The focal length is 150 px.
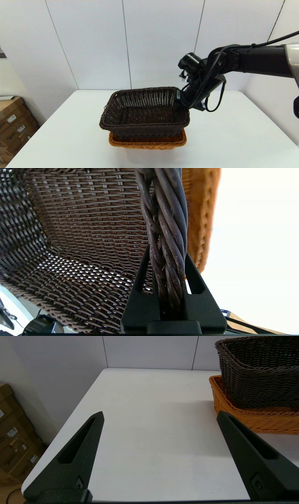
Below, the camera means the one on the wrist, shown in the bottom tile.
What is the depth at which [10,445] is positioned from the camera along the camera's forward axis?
0.88 metres

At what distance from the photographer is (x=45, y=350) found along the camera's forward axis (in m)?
0.67

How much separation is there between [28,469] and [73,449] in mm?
1276

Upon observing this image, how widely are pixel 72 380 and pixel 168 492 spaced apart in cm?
73.5

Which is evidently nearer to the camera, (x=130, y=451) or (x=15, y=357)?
(x=130, y=451)

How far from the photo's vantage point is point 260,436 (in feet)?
1.25

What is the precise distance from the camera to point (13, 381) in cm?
80.7

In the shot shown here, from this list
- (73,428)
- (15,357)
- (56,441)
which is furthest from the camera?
(15,357)

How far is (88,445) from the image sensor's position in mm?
89

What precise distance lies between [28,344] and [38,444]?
74.5cm

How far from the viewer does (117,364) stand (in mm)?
694

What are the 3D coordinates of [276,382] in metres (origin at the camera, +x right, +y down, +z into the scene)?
(0.252, -0.080, 0.300)

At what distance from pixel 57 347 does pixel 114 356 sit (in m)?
0.24

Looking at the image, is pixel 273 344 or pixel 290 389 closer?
pixel 290 389

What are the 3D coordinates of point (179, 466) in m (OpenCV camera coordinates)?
(0.058, 0.093, 0.320)

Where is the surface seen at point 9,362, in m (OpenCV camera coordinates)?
(-0.697, -0.291, 0.732)

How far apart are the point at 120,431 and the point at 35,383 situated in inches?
27.71

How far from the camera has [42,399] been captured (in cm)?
85.6

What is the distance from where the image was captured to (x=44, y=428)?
1.05 meters

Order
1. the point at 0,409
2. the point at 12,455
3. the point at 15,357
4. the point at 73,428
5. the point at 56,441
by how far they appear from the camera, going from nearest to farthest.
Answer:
the point at 56,441, the point at 73,428, the point at 15,357, the point at 0,409, the point at 12,455

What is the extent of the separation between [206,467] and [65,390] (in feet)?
2.63

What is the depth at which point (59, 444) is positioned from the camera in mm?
350

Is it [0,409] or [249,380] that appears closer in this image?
[249,380]
